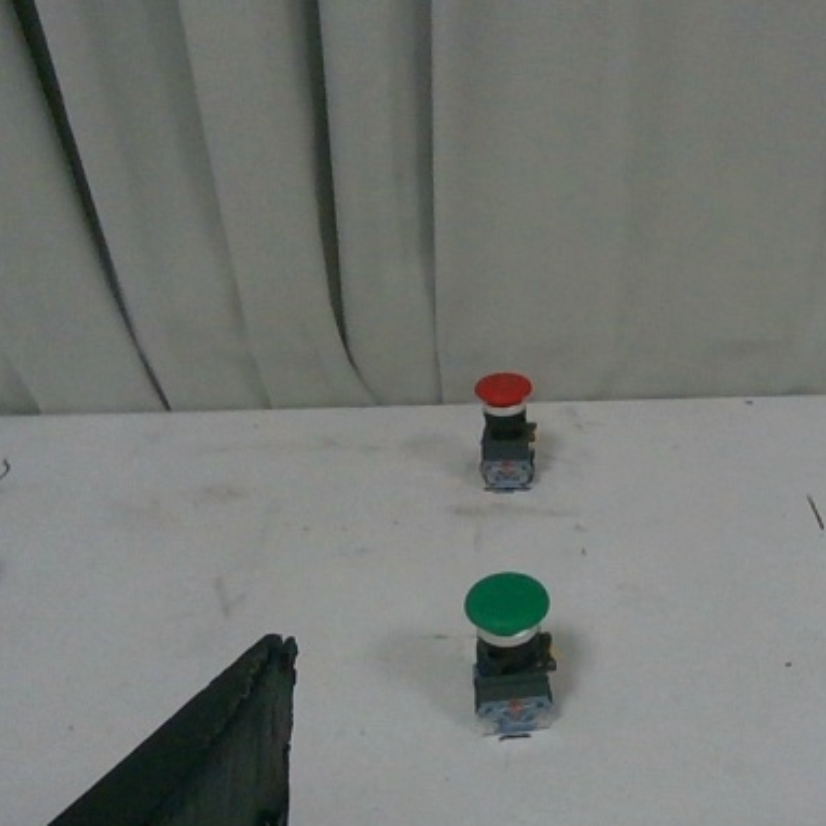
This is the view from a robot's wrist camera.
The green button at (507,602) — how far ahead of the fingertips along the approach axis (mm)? 218
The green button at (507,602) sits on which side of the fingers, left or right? left
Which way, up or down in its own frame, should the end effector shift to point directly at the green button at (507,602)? down
